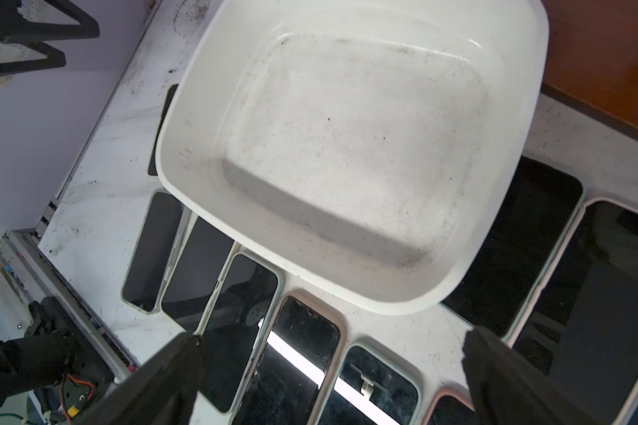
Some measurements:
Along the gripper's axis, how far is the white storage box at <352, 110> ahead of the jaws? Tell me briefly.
Roughly 27.7 centimeters ahead of the tips.
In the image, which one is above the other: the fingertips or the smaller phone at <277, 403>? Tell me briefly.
The fingertips appear above the smaller phone at <277, 403> in the image.
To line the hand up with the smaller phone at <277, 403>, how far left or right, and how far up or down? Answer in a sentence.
I'd say 5.4 centimeters to the left and 22.0 centimeters down.
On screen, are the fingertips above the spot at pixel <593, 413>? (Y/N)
Y.
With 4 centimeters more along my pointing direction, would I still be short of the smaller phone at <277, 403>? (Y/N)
Y.
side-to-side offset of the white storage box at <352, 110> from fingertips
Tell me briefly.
Best guess: 2.5 centimeters to the right.
